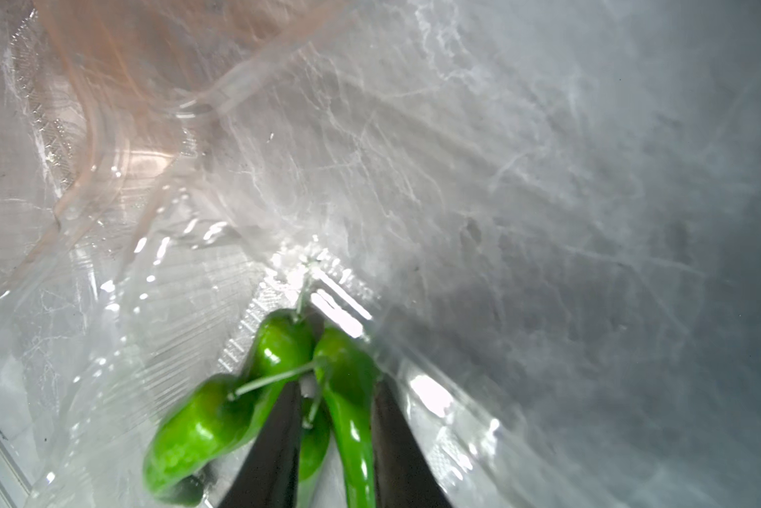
| the small green pepper located at (x=346, y=372) depth estimate | 11 centimetres |
